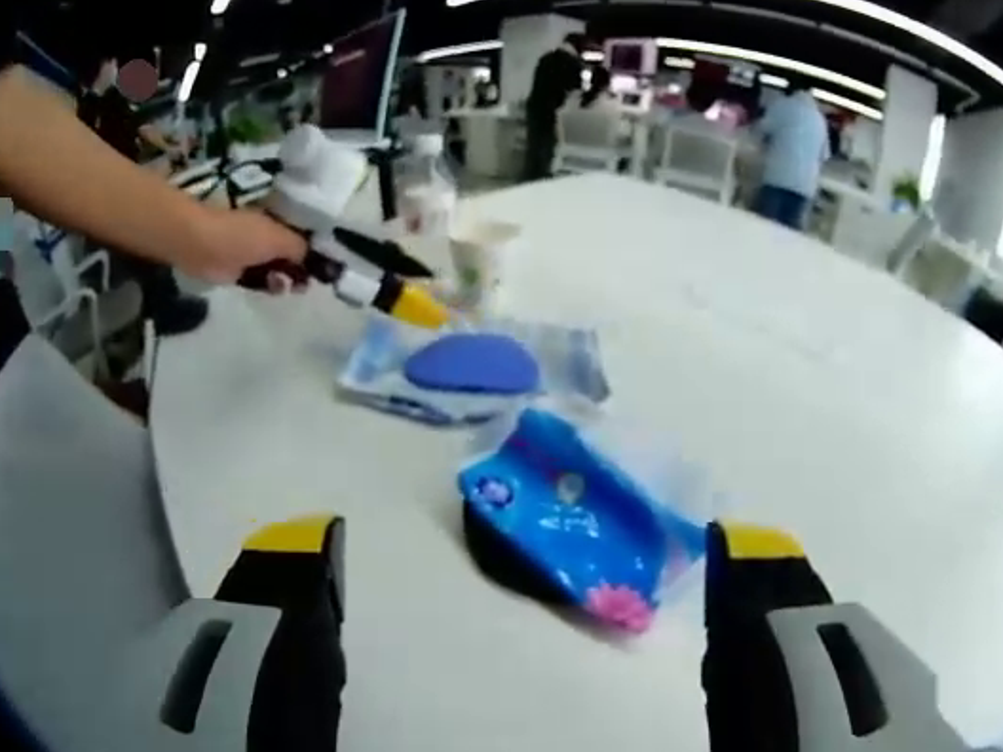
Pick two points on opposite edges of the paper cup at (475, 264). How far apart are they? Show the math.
Physical span ~ 5.4 cm
Edges: (454, 264), (508, 264)
Span in the image = 508 - 454 = 54 px
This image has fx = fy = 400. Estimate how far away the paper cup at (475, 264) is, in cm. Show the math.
Depth = focal length * physical span / span in the image = 400 * 5.4 / 54 = 40.0 cm
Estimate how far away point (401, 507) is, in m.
0.234
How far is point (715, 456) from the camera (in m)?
0.269
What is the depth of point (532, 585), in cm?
19.3
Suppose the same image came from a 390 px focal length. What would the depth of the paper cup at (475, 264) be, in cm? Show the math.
Depth = focal length * physical span / span in the image = 390 * 5.4 / 54 = 39.0 cm
